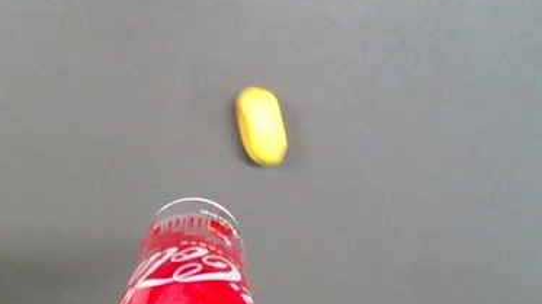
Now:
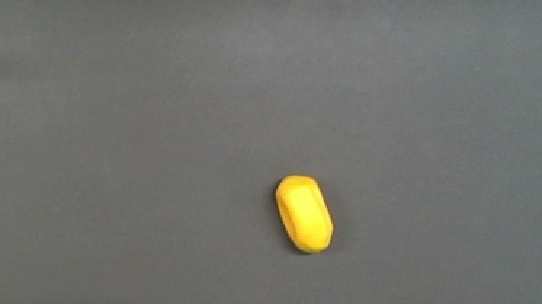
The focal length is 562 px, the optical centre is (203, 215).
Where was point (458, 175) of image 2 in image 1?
[411, 112]
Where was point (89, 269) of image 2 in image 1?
[52, 153]
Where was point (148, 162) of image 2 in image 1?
[121, 57]
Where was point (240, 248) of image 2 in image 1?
[197, 152]
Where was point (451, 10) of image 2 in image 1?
out of view
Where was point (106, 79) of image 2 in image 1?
out of view
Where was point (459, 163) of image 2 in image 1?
[414, 101]
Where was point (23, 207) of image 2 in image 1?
out of view
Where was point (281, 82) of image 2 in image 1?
out of view
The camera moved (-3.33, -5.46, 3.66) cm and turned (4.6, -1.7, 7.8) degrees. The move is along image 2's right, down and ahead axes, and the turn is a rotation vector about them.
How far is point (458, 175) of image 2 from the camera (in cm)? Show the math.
In image 1: (411, 112)
Lens distortion: small
Without the rotation = (411, 112) rotated by (-4.6, 1.7, -7.8) degrees = (414, 129)
Disparity in y = 129 − 175 = -46 px
Pixels from centre = 129 − 215 = -86 px
Depth = (focal length × move down − pixels from centre × move ahead) / disparity = (562 × (-5.46) − (-86) × 3.66) / (-46) = (-3068.52 − (-314.76)) / (-46) = -2753.76 / (-46) = 59.9 cm
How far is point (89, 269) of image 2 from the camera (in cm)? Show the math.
In image 1: (52, 153)
Lens distortion: small
Without the rotation = (52, 153) rotated by (-4.6, 1.7, -7.8) degrees = (66, 218)
Disparity in y = 218 − 269 = -51 px
Pixels from centre = 218 − 215 = 3 px
Depth = (focal length × move down − pixels from centre × move ahead) / disparity = (562 × (-5.46) − 3 × 3.66) / (-51) = (-3068.52 − 10.98) / (-51) = -3079.5 / (-51) = 60.4 cm
